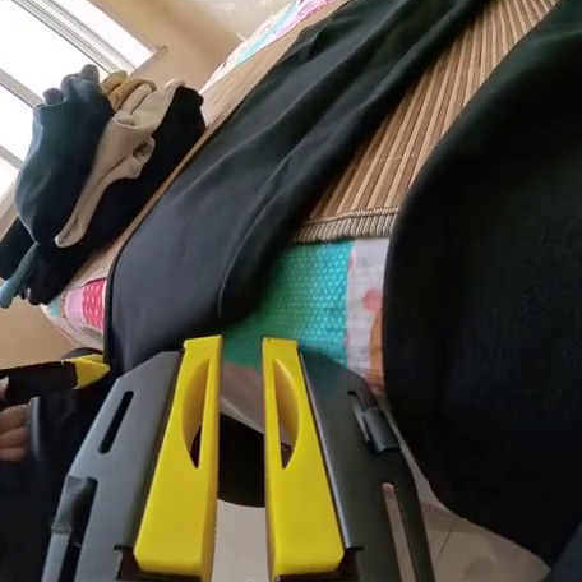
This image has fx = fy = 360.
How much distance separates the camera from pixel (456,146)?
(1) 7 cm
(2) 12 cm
(2)
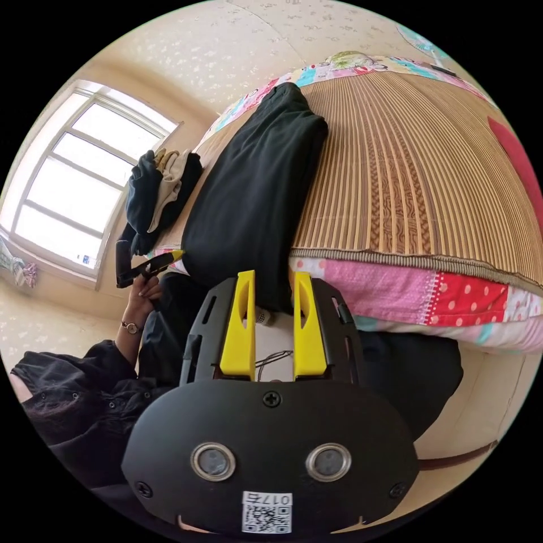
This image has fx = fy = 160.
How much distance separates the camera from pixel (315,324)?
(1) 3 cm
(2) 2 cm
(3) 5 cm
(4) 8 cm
(4)
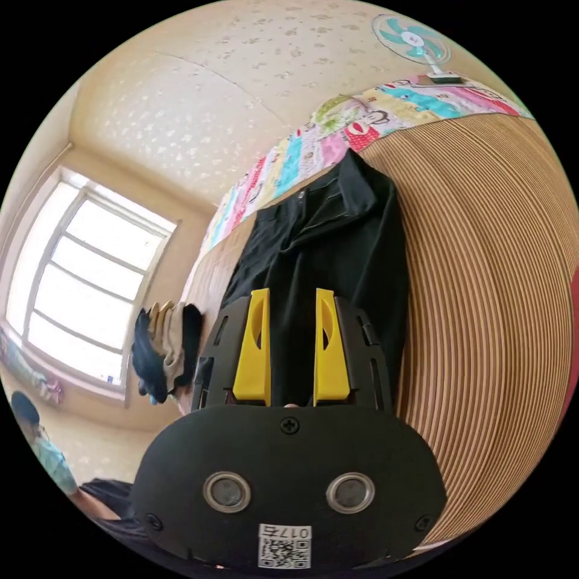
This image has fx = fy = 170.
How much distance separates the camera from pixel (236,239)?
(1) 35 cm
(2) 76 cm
(2)
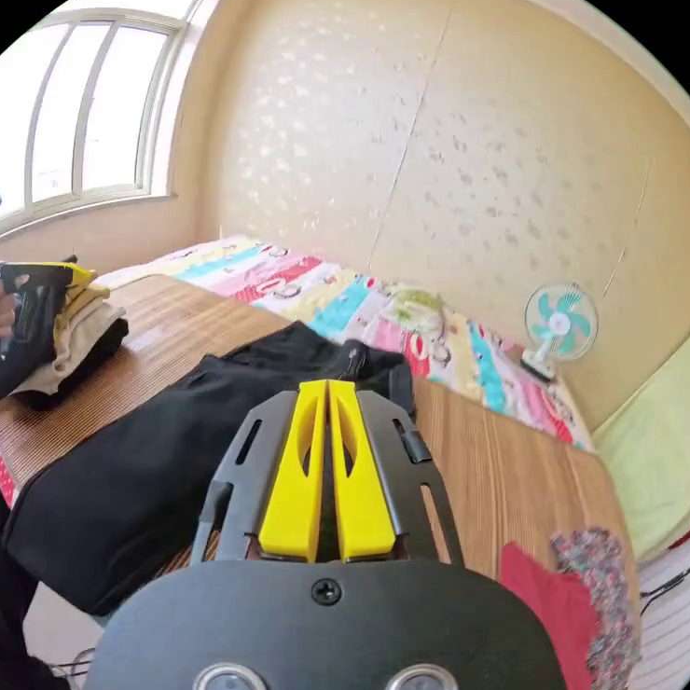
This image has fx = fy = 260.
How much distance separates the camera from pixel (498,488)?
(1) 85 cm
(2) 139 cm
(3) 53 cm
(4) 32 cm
(3)
